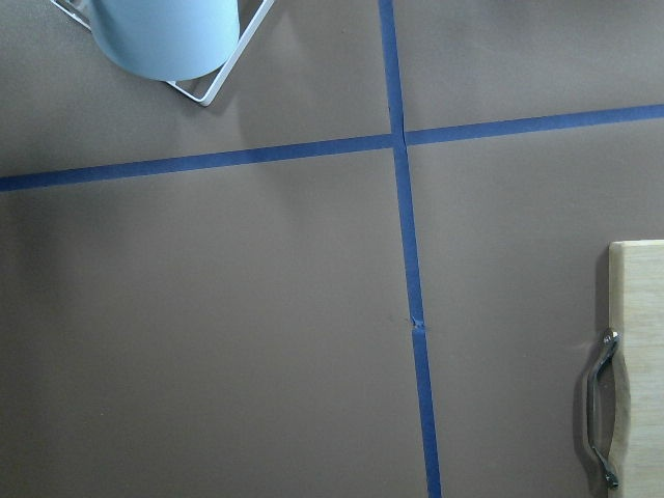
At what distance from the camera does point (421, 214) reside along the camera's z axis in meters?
0.35

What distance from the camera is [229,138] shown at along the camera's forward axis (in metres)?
0.34

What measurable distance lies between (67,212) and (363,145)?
0.711 feet

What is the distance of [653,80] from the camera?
0.34 meters

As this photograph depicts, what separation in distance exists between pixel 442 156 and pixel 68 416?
333mm

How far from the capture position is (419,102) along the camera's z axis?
1.124 feet

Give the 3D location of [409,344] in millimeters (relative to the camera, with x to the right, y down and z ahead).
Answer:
(56, 68, 354)

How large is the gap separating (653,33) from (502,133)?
0.13 metres

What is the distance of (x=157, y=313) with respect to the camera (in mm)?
351

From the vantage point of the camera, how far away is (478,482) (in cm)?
36.2

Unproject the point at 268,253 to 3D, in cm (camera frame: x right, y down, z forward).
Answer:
(-4.6, 0.1, 34.9)

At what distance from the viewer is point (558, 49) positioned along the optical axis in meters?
0.34

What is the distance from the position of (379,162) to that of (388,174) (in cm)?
1.1

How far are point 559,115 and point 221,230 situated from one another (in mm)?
256

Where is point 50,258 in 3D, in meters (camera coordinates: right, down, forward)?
(-0.203, 0.005, 0.347)

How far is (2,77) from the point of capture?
1.111 ft

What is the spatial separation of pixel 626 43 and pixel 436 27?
13.6 cm

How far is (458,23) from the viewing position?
0.34 metres
